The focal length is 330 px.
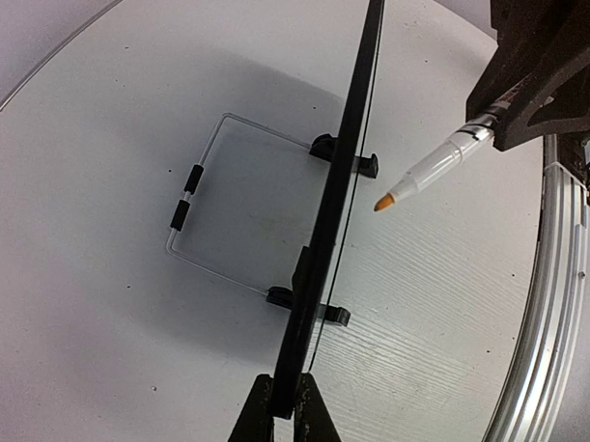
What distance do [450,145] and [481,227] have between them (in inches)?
12.07

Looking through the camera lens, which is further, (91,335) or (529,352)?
(529,352)

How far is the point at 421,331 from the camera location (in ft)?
0.977

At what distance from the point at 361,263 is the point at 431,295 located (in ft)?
0.273

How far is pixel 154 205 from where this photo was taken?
293 millimetres

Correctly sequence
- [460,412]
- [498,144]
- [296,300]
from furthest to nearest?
[460,412]
[498,144]
[296,300]

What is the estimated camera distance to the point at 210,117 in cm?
33.5

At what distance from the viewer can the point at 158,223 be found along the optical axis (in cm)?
28.8

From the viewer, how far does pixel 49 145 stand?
11.50 inches

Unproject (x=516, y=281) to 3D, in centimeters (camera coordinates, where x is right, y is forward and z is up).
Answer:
(27.1, 33.7, -7.4)

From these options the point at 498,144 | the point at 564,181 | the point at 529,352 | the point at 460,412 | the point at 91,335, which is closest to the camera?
the point at 498,144

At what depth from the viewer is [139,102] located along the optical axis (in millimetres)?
328

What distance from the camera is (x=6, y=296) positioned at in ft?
0.764

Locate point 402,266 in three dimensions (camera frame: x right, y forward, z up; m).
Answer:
(0.108, 0.317, -0.046)

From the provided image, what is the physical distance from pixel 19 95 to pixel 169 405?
41.9cm

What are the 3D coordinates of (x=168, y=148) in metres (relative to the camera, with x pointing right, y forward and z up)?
(-0.130, 0.315, 0.075)

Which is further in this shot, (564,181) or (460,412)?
(564,181)

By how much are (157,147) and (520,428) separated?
1.689 feet

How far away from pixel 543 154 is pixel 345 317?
17.24 inches

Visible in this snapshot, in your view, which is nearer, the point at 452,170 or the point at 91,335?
the point at 91,335

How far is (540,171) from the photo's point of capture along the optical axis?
41.2 centimetres

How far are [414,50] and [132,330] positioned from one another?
52.3 cm

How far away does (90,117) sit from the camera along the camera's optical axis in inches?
12.27
